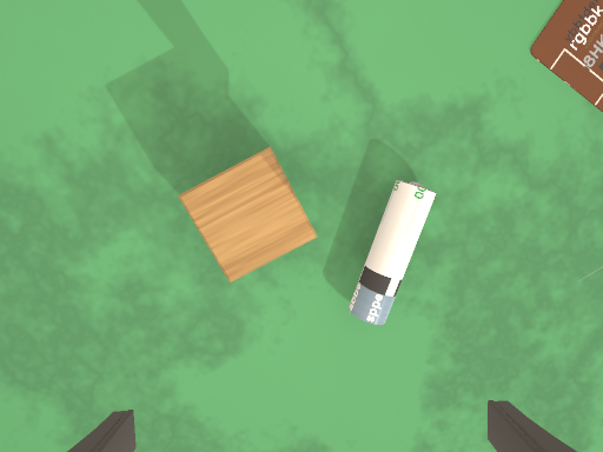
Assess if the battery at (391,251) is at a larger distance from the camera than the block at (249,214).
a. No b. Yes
b. Yes
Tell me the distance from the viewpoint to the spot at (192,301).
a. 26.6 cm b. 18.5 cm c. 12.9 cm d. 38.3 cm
b. 18.5 cm
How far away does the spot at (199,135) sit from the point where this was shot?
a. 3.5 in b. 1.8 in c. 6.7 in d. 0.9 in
c. 6.7 in
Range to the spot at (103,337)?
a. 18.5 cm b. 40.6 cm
a. 18.5 cm
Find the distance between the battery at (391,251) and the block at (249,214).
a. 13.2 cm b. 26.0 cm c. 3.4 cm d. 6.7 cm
d. 6.7 cm
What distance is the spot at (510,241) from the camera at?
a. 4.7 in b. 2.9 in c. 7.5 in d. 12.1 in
c. 7.5 in
